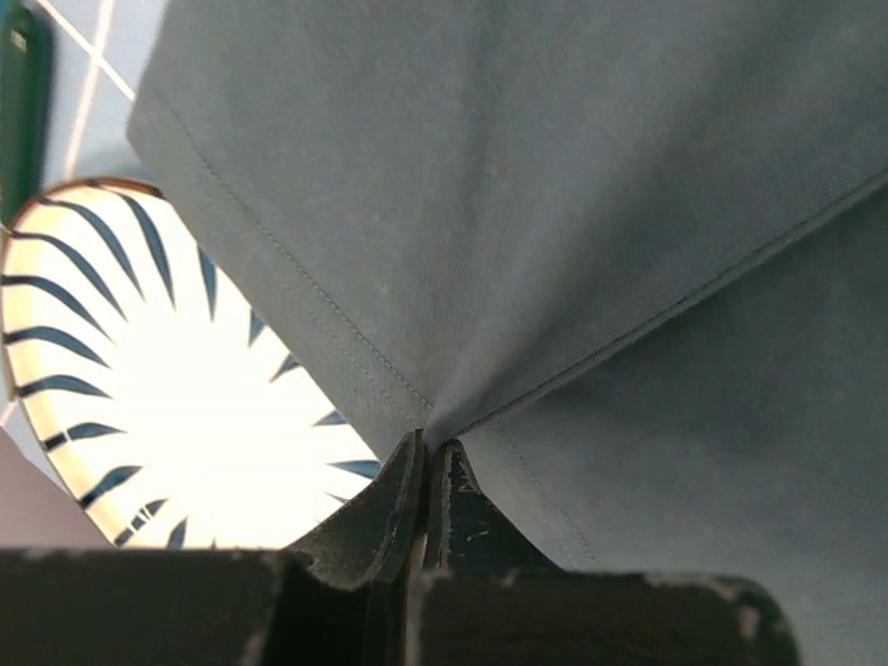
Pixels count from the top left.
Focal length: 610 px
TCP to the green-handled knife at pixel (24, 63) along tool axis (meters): 0.111
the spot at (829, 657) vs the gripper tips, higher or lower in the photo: lower
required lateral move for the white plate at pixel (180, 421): left
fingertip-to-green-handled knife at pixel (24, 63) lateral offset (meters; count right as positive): -0.131
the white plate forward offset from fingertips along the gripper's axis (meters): 0.055
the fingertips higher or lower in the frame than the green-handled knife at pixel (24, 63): lower
